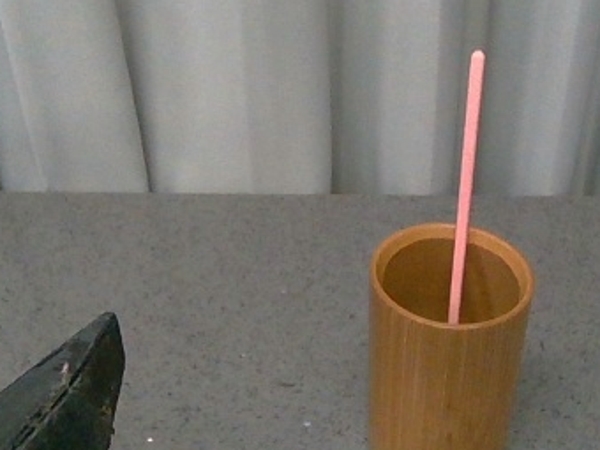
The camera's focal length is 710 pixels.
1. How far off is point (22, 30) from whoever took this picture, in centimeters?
The depth is 57.3 centimeters.
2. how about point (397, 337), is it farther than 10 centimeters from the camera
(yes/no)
yes
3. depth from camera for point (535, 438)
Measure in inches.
Around 16.7 inches.
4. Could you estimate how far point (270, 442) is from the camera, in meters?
0.433 meters from the camera.
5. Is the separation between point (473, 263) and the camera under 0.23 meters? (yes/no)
no
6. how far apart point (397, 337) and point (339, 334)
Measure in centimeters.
About 16.6 centimeters, straight-line.
